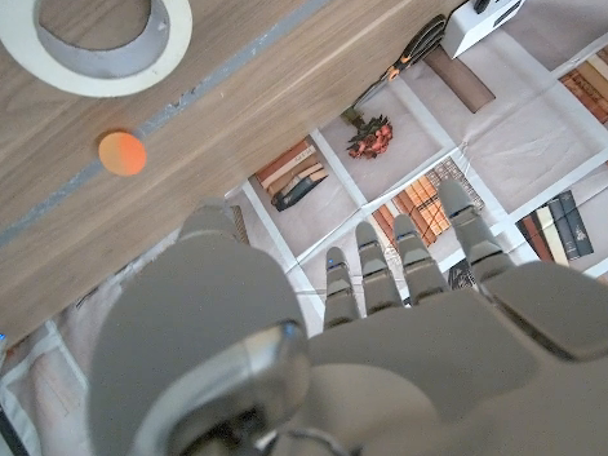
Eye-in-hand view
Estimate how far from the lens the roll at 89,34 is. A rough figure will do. It's roughly 0.24 meters from the lens.
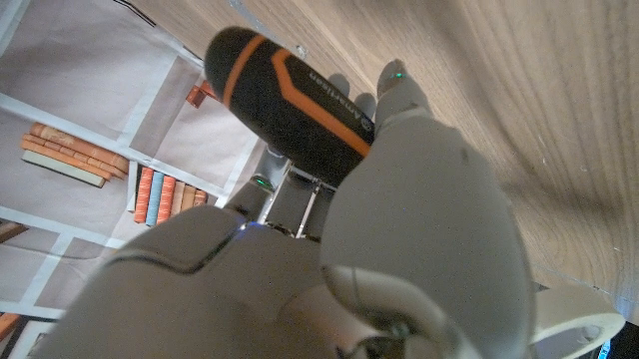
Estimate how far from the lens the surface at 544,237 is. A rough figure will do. It's roughly 0.35 meters from the lens.
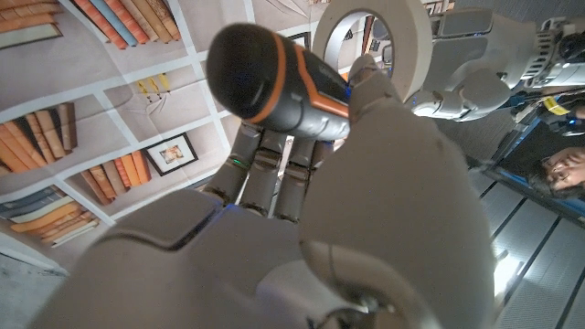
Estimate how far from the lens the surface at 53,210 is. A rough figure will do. It's roughly 0.47 meters from the lens.
